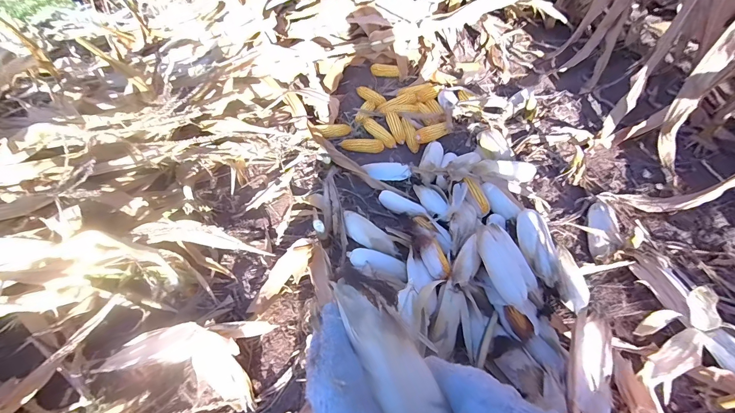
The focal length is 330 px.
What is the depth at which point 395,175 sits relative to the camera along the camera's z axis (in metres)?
1.187

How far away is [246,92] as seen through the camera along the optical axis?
4.236 ft

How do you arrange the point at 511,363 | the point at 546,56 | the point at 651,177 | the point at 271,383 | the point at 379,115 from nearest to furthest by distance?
the point at 511,363 → the point at 271,383 → the point at 651,177 → the point at 379,115 → the point at 546,56

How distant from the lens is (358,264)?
0.911 meters

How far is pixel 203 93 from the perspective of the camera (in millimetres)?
1104

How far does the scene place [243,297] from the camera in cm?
95.5

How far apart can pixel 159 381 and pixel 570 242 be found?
113.5 centimetres

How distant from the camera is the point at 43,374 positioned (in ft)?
2.521

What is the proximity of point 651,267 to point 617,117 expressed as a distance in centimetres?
60.3

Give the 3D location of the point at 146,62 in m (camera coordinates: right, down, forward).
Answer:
(-0.975, -0.635, 1.466)

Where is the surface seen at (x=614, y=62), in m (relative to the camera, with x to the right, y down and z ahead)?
(1.075, -0.626, 1.445)

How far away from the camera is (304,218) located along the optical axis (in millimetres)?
1103

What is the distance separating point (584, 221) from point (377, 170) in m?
0.671

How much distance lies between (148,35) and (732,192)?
2.258 metres

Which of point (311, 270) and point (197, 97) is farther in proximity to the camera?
point (197, 97)

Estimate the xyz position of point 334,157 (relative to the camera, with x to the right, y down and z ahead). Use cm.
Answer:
(-12.1, -17.7, 120.3)

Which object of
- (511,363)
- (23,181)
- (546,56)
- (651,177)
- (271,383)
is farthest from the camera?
(546,56)

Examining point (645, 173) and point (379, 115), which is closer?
point (645, 173)

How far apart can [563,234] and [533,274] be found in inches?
8.15

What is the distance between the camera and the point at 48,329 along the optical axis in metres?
0.801

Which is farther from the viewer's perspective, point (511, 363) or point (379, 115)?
point (379, 115)

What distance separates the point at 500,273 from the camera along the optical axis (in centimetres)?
79.1

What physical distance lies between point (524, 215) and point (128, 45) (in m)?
1.866
